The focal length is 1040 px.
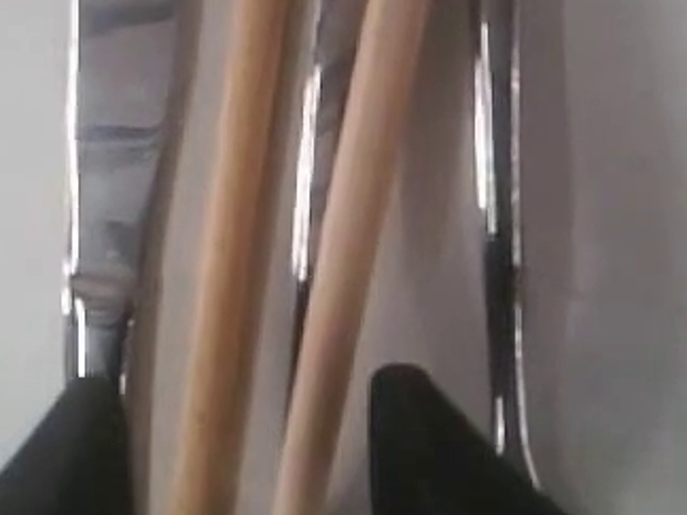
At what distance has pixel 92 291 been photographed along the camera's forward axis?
0.15 m

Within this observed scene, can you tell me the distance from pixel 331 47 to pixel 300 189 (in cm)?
1.9

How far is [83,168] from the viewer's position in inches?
5.78

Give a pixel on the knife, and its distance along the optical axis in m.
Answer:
(115,87), 0.144 m

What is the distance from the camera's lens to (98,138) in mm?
146

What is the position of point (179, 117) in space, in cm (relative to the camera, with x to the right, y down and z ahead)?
(-2.3, -1.9, 14.2)

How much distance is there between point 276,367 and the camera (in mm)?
142

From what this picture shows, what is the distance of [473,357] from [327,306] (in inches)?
0.84

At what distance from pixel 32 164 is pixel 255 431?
51mm

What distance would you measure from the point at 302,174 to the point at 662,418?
5.4 centimetres

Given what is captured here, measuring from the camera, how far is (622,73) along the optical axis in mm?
128

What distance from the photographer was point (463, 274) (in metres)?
0.14

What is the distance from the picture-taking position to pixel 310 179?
0.14m

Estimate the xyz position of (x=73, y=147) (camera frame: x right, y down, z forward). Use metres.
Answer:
(-0.039, -0.016, 0.147)

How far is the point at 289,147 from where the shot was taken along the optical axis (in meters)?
0.13

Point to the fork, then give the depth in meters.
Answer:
(342, 1), 0.131 meters

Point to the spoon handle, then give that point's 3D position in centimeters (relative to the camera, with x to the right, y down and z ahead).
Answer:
[495,87], at (1.9, -2.1, 13.3)
